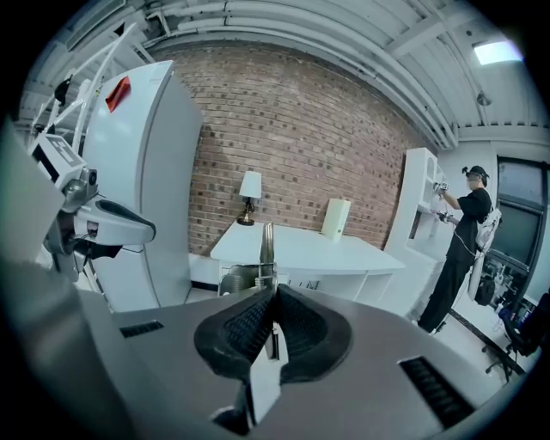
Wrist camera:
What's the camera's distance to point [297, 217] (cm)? Roughly 112.8 centimeters
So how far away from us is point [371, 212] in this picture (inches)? Roughly 48.5 inches
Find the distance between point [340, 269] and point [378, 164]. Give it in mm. Roughly 1269 millimeters
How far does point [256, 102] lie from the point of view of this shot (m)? Roughly 0.849 meters
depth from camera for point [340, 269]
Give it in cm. Roughly 56.0 centimeters
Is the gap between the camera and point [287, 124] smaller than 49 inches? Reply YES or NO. YES
